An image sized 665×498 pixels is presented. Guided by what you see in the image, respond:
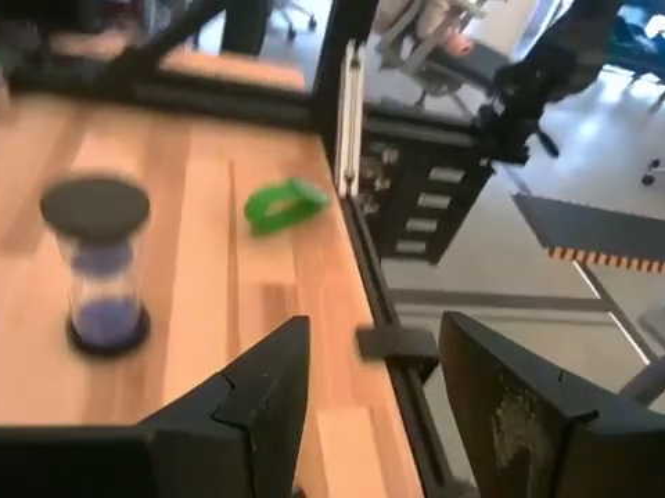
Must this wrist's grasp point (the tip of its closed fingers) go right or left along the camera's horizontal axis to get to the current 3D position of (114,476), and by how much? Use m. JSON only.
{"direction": "left", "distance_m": 0.029}

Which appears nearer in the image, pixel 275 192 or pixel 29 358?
pixel 29 358

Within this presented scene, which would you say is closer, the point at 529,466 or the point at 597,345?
the point at 529,466

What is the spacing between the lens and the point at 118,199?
0.21 m

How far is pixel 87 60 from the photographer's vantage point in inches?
18.12

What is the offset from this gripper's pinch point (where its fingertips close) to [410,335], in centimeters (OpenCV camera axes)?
(4.4, 4.2, 21.2)

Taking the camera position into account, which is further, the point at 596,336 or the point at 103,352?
the point at 596,336

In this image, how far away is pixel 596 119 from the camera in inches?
142.47

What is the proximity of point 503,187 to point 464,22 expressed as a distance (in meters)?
0.83

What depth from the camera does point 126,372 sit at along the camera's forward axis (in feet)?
0.84

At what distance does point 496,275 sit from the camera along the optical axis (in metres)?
1.75

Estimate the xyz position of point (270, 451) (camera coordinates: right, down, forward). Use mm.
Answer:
(-9, 31, 68)

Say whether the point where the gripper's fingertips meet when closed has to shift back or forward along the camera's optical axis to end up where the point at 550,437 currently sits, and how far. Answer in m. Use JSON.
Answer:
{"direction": "back", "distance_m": 0.048}

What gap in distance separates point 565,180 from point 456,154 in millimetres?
2399

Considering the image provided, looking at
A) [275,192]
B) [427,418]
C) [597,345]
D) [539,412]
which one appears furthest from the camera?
[597,345]

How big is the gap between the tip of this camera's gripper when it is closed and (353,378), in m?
0.20

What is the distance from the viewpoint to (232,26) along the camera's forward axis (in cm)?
215.8

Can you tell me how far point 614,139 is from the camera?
11.109ft

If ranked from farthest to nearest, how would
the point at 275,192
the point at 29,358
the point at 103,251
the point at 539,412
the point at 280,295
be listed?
the point at 275,192 → the point at 280,295 → the point at 29,358 → the point at 103,251 → the point at 539,412

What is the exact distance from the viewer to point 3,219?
316 millimetres

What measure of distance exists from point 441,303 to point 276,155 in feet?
3.95

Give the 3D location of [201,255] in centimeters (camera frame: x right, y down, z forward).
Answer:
(-9.8, 0.5, 33.9)

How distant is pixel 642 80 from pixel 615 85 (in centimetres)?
31.1

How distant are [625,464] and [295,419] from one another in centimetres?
5.4

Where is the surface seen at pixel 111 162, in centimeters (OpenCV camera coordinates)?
(-19.2, -7.5, 39.1)

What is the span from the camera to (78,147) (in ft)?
1.30

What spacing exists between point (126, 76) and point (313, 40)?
2890mm
